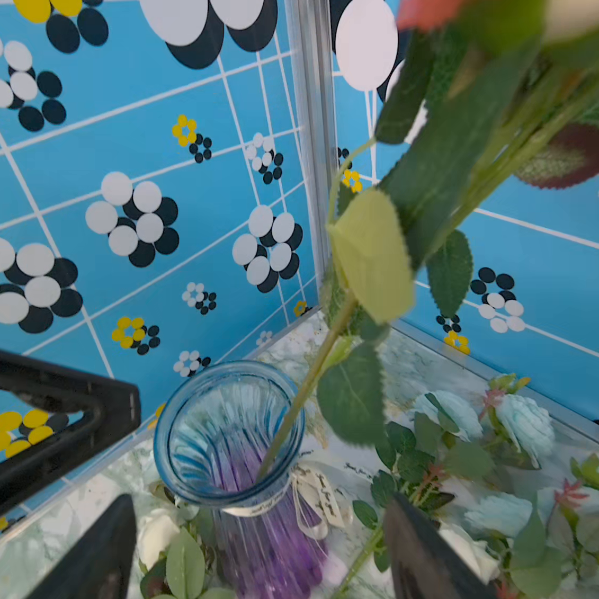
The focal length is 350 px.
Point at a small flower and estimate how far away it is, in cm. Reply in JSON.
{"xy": [525, 420], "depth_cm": 35.8}
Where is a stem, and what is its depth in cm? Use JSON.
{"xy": [288, 422], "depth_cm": 20.5}
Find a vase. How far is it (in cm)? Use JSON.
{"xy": [221, 418], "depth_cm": 27.6}
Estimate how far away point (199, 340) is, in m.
0.58
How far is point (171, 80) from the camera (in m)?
0.41
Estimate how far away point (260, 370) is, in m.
0.26
